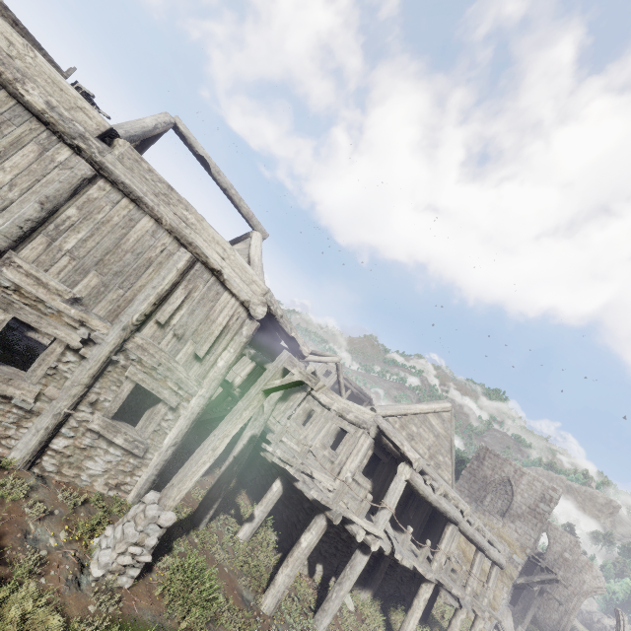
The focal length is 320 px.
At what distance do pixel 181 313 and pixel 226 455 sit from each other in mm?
11171

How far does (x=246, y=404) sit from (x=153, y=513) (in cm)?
234

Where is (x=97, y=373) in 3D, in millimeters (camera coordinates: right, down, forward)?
(-4429, 1170, 6398)

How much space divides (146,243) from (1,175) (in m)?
2.32

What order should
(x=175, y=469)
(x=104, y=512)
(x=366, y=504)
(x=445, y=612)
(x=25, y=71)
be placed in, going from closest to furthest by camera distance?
(x=25, y=71) < (x=104, y=512) < (x=366, y=504) < (x=175, y=469) < (x=445, y=612)

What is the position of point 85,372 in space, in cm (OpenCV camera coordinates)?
(-456, 112, 625)

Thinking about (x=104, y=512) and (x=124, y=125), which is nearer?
(x=104, y=512)

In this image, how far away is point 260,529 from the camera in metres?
10.6

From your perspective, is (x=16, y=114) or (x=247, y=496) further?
(x=247, y=496)

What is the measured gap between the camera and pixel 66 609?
14.5 feet

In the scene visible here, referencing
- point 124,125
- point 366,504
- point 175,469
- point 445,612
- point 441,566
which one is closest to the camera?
point 124,125

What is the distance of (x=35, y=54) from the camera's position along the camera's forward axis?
17.3ft

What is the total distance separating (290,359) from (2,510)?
511cm

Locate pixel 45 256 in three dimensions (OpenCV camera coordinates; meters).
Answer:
(-4.88, -1.06, 5.71)

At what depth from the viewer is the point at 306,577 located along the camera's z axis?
11.0 m

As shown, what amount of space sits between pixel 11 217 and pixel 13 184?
0.56m

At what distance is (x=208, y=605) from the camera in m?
6.14

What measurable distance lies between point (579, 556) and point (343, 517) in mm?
47745

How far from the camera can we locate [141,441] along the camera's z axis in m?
7.15

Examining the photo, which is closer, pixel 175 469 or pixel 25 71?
pixel 25 71

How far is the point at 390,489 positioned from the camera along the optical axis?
404 inches

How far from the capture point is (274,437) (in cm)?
1171

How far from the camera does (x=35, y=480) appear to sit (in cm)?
565
